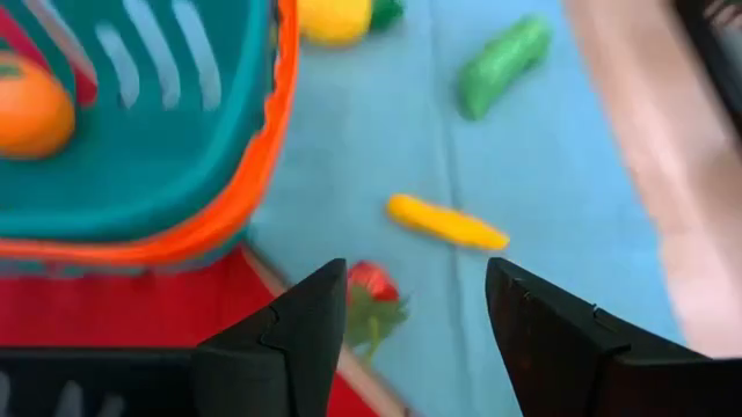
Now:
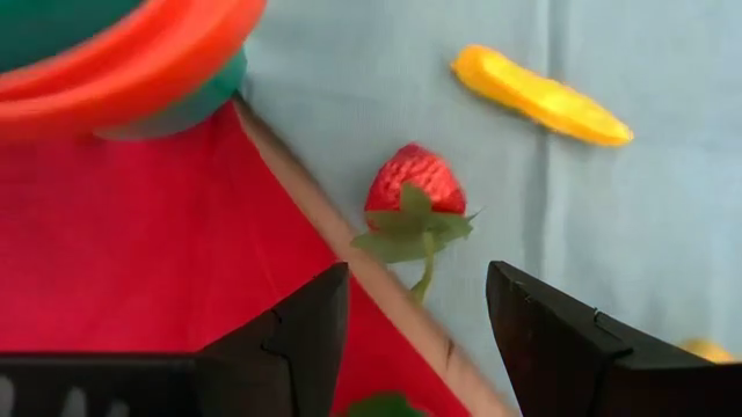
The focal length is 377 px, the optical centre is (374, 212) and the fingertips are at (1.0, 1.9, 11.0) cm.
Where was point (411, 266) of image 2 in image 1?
[366, 345]
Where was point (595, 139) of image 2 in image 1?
[483, 246]
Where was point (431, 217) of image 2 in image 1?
[372, 303]
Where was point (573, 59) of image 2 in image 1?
[467, 196]
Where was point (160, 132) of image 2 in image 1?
[192, 267]
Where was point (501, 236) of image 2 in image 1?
[433, 317]
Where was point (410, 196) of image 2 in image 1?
[356, 291]
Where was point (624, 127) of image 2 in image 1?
[500, 236]
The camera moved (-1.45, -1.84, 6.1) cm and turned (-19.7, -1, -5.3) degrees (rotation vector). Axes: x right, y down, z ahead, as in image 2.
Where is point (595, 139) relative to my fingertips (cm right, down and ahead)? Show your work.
Same point in image 1: (483, 246)
Lens distortion: small
With the camera's turn undone = (483, 246) rotated by (19.7, 1, 5.3) degrees = (495, 125)
Shift in x = 495 − 595 = -100 px
Pixels from centre = 495 − 374 = 121 px
Depth = (focal length × move right − pixels from centre × move ahead) ÷ shift = (377 × (-1.45) − 121 × 6.1) ÷ (-100) = (-546.65 − 738.1) ÷ (-100) = -1284.75 ÷ (-100) = 12.8 cm
Right of the camera = (x − centre x) × depth ÷ focal length = (595 − 374) × 12.8 ÷ 377 = 7.5 cm
Down from the camera = (y − centre y) × depth ÷ focal length = (139 − 212) × 12.8 ÷ 377 = -2.5 cm
From the fingertips = (right, down, depth) − fingertips = (7.5, -2.5, 12.8) − (1.0, 1.9, 11.0) = (6.5, -4.4, 1.8) cm
Would the fingertips close on that exact spot? no
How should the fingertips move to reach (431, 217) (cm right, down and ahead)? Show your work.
Same point in image 1: (372, 303)
Lens distortion: small
With the camera's turn undone = (372, 303) rotated by (19.7, 1, 5.3) degrees = (376, 171)
Shift in x = 376 − 431 = -55 px
Pixels from centre = 376 − 374 = 2 px
Depth = (focal length × move right − pixels from centre × move ahead) ÷ shift = (377 × (-1.45) − 2 × 6.1) ÷ (-55) = (-546.65 − 12.2) ÷ (-55) = -558.85 ÷ (-55) = 10.2 cm
Right of the camera = (x − centre x) × depth ÷ focal length = (431 − 374) × 10.2 ÷ 377 = 1.5 cm
Down from the camera = (y − centre y) × depth ÷ focal length = (217 − 212) × 10.2 ÷ 377 = 0.1 cm
From the fingertips = (right, down, depth) − fingertips = (1.5, 0.1, 10.2) − (1.0, 1.9, 11.0) = (0.5, -1.8, -0.8) cm
Would the fingertips close on that exact spot? no
